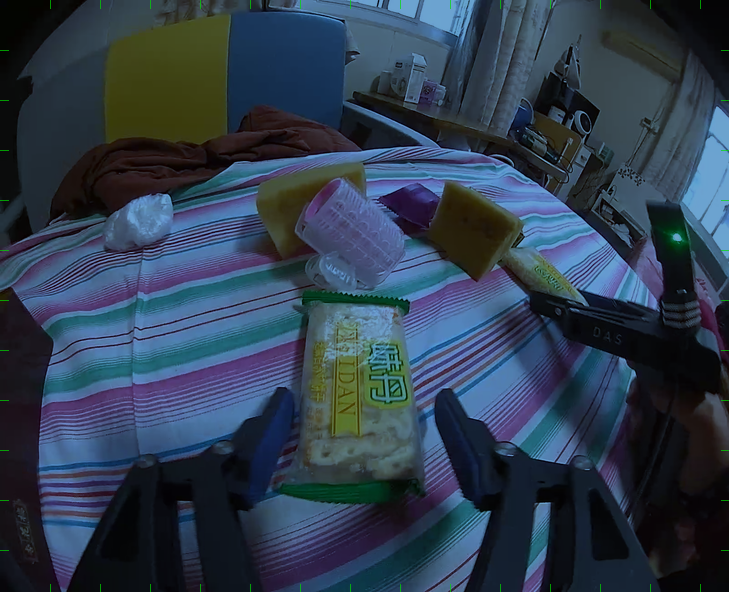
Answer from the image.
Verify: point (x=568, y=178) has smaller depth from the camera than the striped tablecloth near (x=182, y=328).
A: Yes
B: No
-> B
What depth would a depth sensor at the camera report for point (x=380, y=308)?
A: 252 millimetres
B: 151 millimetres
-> B
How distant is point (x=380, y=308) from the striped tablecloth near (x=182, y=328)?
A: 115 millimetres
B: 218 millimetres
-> A
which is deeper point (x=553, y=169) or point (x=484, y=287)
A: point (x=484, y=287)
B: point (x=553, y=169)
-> B
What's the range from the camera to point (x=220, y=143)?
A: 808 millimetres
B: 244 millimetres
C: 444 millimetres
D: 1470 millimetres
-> B
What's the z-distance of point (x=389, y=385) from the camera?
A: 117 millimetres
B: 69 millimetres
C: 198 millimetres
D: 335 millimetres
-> A
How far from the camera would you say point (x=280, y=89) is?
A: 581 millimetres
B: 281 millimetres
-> A
